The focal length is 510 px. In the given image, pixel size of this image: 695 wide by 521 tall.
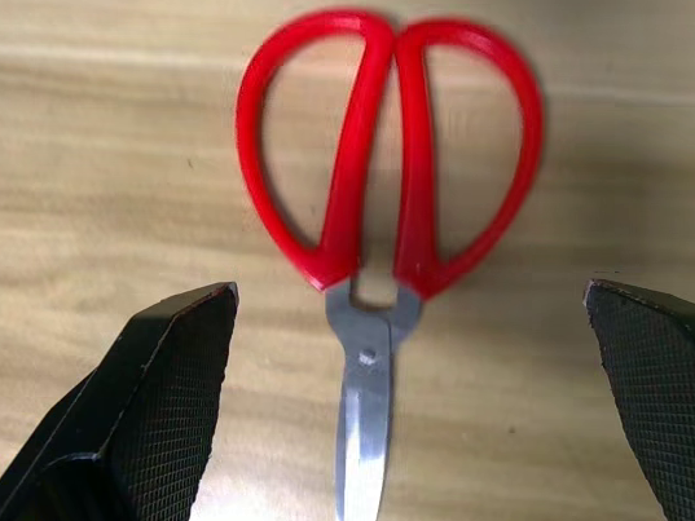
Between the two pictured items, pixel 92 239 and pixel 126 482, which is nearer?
pixel 126 482

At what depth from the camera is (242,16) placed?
0.169 m

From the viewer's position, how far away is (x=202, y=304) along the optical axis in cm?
8.6

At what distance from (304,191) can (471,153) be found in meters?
0.054

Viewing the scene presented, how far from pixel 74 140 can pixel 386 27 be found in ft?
0.356

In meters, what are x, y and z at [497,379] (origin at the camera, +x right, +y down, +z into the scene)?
(0.044, 0.035, 0.148)

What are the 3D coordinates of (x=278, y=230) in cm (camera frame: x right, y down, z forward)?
(-2.1, -0.9, 15.7)

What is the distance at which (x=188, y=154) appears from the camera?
0.165 meters

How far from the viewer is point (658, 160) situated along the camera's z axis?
151mm

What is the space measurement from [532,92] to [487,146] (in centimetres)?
2.1

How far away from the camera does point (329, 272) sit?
6.12 inches

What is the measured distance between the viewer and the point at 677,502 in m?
0.073

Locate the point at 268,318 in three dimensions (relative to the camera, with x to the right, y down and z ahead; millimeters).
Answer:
(-24, 18, 157)

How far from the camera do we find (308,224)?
0.525 feet

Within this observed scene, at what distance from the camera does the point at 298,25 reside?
16.1 cm

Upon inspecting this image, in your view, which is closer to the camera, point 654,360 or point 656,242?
point 654,360

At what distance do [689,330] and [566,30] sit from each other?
123 millimetres

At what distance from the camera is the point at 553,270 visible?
15.0 cm

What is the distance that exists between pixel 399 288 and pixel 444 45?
0.081 m

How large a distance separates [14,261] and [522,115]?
169mm
